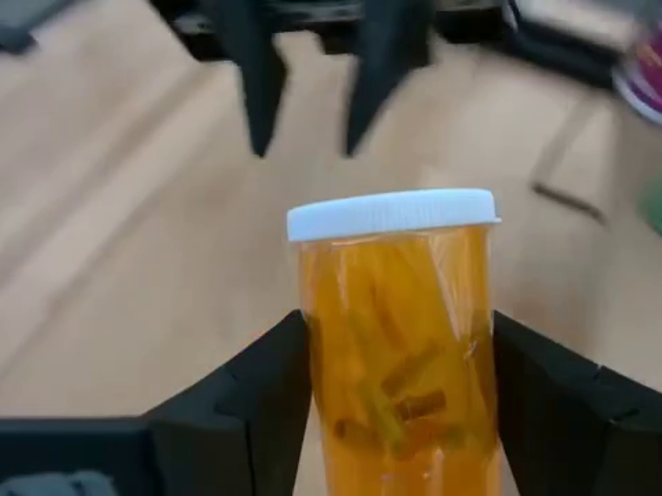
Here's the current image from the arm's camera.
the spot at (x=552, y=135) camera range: 18.1 inches
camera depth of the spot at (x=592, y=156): 17.6 inches
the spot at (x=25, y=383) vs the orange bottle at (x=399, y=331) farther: the spot at (x=25, y=383)
